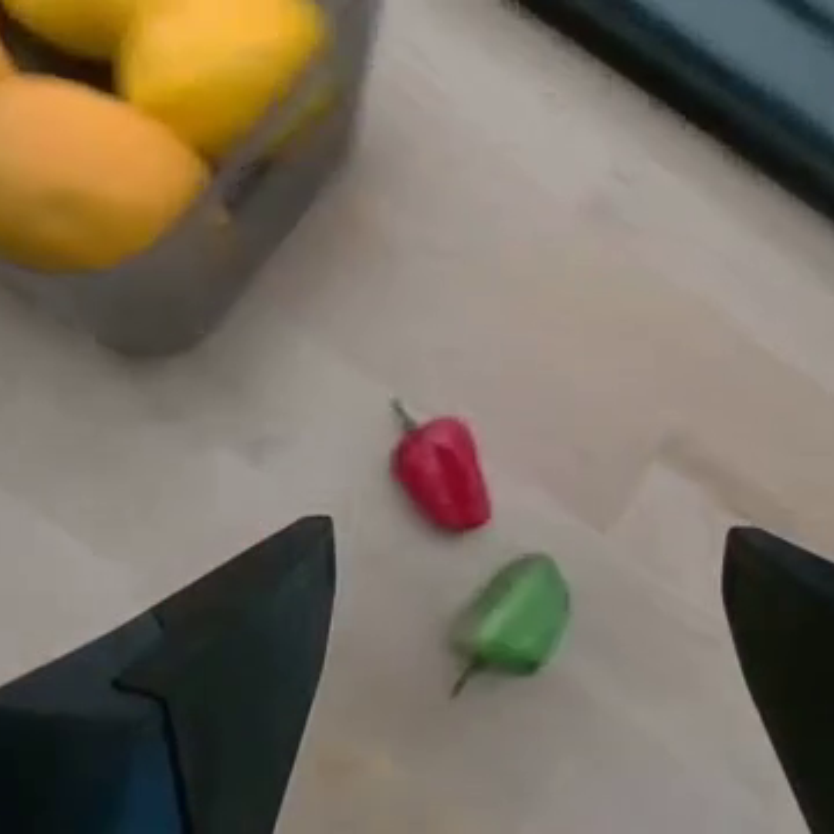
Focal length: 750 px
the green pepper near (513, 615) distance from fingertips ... 11.7 cm
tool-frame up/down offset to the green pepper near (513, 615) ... down 7.4 cm
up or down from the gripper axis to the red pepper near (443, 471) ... down
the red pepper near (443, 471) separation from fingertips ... 12.2 cm
